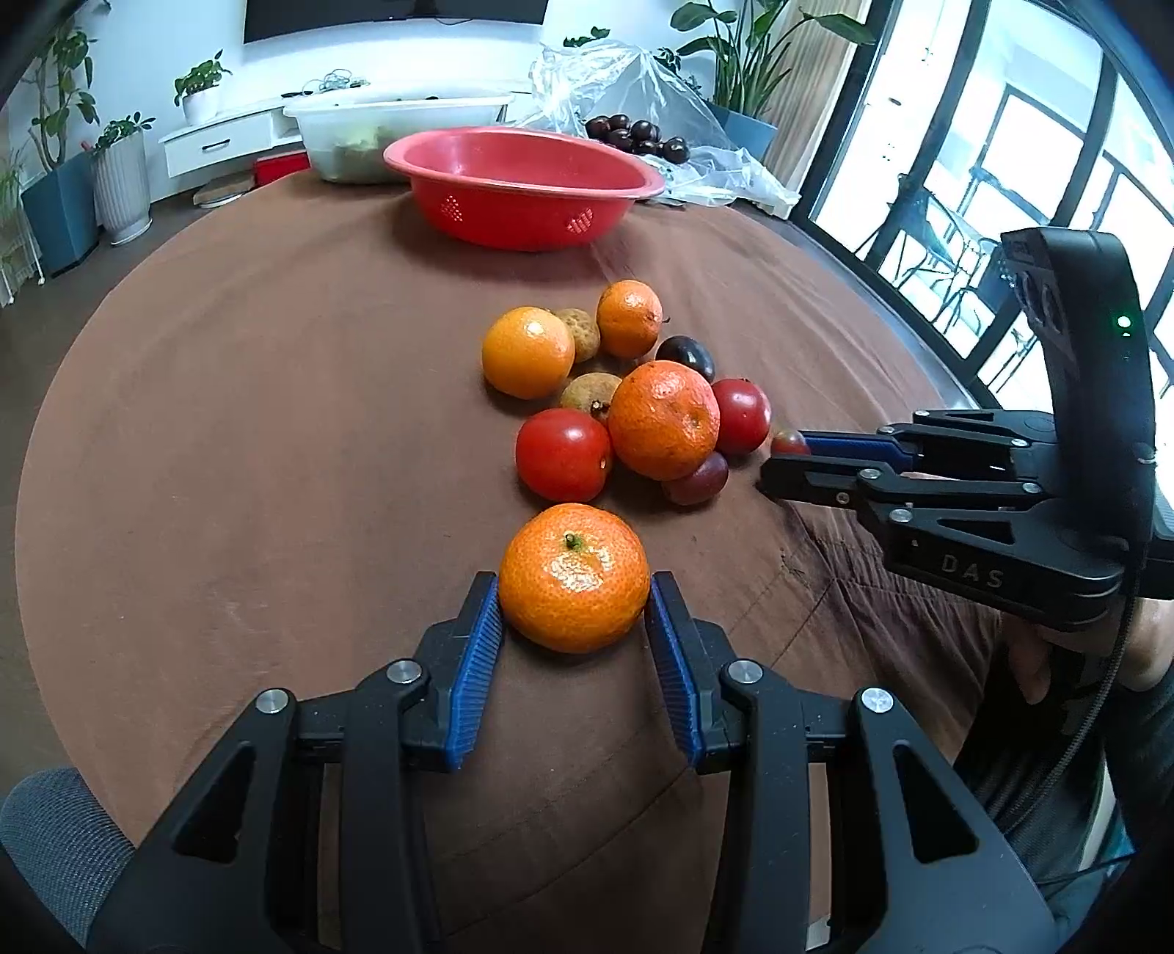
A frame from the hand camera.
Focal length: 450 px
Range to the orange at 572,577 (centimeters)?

roughly 10.4 cm

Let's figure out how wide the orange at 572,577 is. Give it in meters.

roughly 0.038 m

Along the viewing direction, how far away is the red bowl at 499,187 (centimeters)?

roughly 19.9 cm

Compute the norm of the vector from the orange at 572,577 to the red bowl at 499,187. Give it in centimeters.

roughly 19.8 cm

